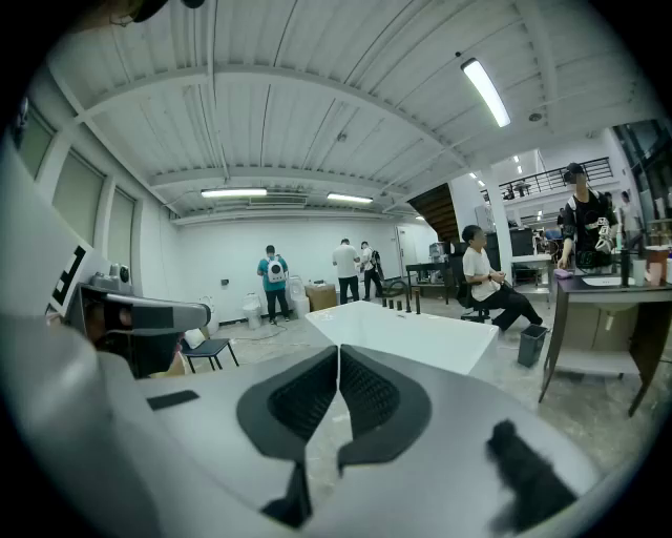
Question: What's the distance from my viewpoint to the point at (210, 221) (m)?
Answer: Approx. 3.184m

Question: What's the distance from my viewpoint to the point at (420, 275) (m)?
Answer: Approx. 3.981m

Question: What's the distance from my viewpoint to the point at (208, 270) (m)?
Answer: Approx. 3.201m

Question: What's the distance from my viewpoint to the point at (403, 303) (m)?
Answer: Approx. 3.654m

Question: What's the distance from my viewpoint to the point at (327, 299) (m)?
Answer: Approx. 3.703m

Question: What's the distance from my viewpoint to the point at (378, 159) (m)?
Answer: Approx. 2.620m

